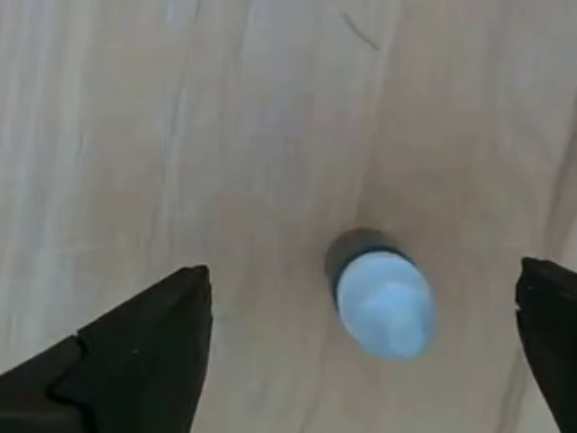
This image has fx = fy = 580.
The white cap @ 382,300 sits 10 centimeters from the camera.
